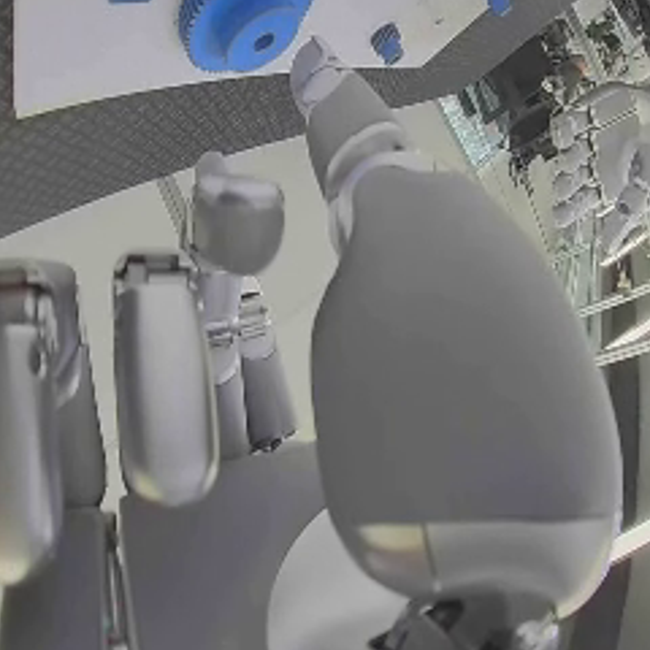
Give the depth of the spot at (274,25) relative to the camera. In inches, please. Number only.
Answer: 4.8
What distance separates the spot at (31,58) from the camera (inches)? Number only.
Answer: 3.4
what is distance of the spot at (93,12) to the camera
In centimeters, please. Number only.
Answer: 8.8
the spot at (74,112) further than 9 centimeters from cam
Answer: Yes.
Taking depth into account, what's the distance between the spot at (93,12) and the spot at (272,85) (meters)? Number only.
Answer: 0.156
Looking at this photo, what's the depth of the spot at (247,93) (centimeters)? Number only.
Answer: 22.0
